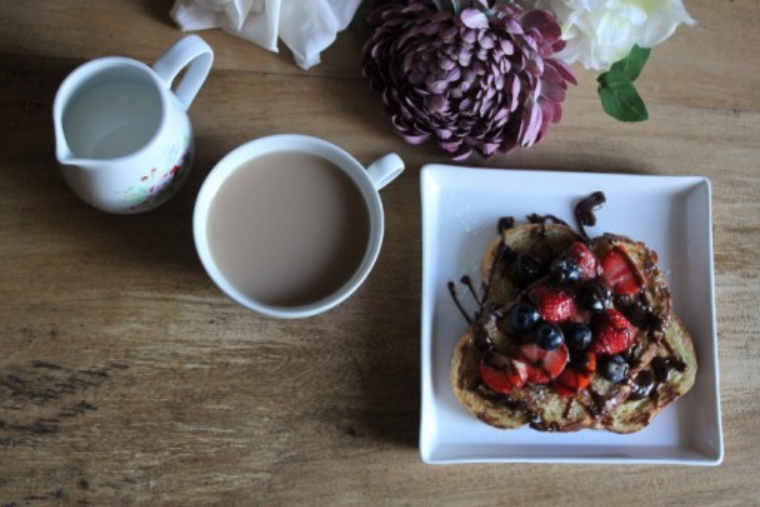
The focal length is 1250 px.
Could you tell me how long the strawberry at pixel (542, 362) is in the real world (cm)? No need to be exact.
3 cm end to end.
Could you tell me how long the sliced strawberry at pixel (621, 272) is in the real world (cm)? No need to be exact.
3 cm end to end.
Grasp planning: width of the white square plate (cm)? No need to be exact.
Maybe 21 cm.
